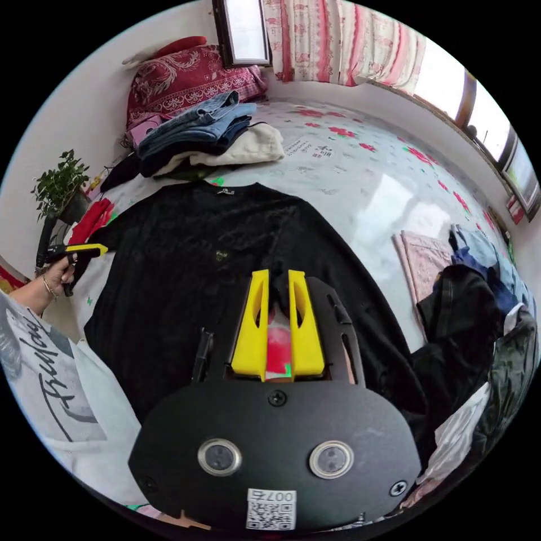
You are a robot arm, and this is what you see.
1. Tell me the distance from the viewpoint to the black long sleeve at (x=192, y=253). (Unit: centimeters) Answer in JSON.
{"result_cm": 30.8}
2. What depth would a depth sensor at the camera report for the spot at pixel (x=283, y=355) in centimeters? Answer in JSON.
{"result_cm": 23.0}
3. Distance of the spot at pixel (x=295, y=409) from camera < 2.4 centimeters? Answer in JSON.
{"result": false}
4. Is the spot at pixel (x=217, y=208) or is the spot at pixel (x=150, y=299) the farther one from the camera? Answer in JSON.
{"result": "spot at pixel (x=217, y=208)"}
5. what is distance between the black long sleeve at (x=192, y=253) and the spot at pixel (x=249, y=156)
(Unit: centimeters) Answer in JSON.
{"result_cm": 34.4}
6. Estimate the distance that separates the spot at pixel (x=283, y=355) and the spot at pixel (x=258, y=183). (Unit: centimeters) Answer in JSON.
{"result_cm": 39.5}
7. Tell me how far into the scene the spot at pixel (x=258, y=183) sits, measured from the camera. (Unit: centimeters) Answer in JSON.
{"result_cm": 37.4}
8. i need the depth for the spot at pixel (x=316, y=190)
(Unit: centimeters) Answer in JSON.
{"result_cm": 37.1}
